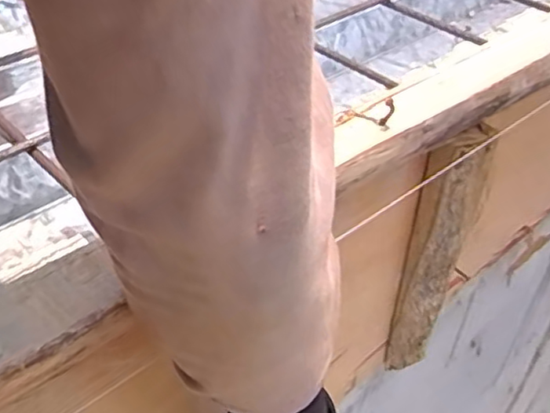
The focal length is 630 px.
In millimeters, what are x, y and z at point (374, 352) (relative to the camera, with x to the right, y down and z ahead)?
(107, 156, 666)

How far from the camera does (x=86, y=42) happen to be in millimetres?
150

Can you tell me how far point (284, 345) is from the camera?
0.812 ft

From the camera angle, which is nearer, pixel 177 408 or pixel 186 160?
pixel 186 160

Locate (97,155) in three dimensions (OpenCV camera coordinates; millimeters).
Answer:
(-53, -15, 188)

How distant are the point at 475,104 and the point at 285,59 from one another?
12.36 inches

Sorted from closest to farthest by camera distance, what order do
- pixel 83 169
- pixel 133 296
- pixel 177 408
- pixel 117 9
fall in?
pixel 117 9 < pixel 83 169 < pixel 133 296 < pixel 177 408

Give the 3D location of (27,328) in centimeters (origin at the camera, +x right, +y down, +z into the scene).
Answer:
(-10.5, 5.2, 26.6)

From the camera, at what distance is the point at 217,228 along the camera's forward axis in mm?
201

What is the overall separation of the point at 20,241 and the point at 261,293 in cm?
32.8

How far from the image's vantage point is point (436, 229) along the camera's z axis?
22.21 inches

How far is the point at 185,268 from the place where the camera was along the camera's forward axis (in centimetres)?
21.8

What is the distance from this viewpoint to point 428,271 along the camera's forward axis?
23.67 inches

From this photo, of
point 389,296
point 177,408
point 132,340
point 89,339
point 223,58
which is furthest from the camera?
point 389,296

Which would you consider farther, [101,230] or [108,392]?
[108,392]

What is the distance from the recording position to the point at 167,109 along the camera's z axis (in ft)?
0.548

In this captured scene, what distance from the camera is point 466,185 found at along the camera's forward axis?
21.04 inches

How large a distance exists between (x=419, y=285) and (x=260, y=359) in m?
0.390

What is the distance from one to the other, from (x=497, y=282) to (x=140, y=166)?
35.93 inches

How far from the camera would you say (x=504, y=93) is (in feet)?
1.596

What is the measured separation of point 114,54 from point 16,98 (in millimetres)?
489

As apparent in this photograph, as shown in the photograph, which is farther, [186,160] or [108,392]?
[108,392]

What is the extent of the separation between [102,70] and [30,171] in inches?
15.56
